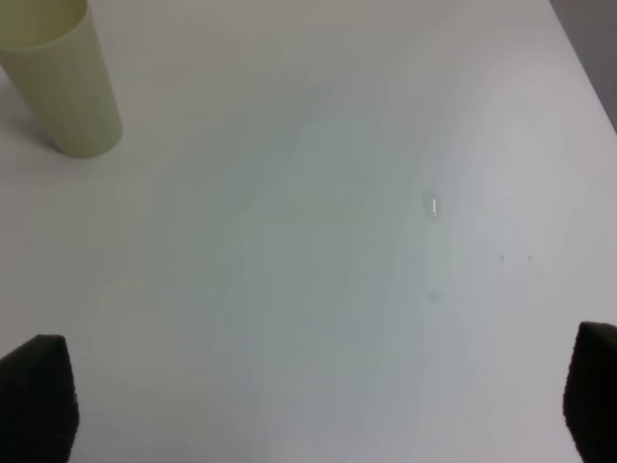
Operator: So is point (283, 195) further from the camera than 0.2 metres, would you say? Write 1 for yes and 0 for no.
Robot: 1
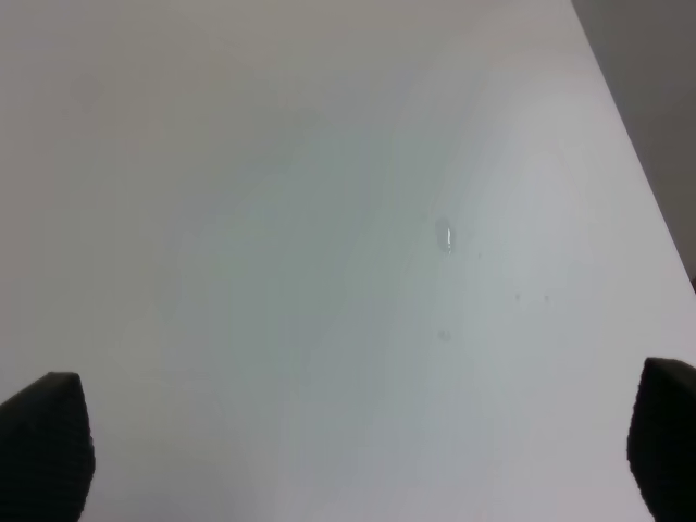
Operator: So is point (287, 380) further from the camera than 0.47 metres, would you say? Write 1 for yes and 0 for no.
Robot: 0
